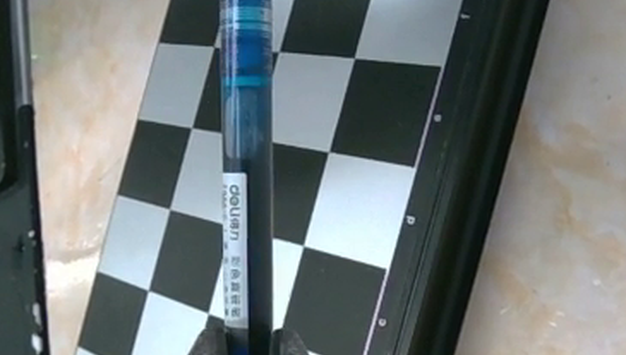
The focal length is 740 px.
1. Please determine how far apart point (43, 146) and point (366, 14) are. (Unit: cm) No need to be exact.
24 cm
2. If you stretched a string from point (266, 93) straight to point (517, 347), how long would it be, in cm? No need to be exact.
16 cm
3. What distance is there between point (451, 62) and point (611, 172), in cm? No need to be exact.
7 cm
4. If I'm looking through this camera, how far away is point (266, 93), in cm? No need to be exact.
14 cm
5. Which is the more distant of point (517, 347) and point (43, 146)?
point (43, 146)
